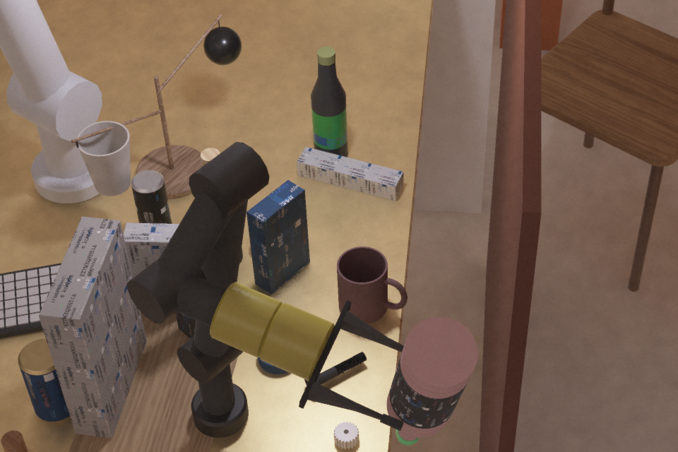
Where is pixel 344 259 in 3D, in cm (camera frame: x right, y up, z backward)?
(0.8, -5.2, -199.1)

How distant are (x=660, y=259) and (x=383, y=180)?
135.8 cm

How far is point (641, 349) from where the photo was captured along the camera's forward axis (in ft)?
10.161

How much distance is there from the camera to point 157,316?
4.822 ft

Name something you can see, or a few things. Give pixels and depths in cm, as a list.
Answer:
- cup (107, 157): 201.1 cm
- bottle (431, 377): 130.0 cm

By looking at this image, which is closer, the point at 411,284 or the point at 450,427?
the point at 450,427

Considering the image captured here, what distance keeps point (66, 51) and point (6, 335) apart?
2.367 feet

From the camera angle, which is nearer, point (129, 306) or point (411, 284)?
point (129, 306)

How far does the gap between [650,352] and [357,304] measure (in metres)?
1.342

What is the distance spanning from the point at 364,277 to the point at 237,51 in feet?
1.519

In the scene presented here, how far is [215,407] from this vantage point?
1.838 meters

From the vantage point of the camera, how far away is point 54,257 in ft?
6.984

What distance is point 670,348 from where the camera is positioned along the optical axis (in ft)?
10.162

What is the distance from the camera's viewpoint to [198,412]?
1.857 metres

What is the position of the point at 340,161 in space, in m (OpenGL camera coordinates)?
(0.003, 0.112, -2.217)

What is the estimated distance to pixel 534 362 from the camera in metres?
3.081

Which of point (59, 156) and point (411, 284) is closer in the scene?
point (59, 156)

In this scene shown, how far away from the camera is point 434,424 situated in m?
1.423
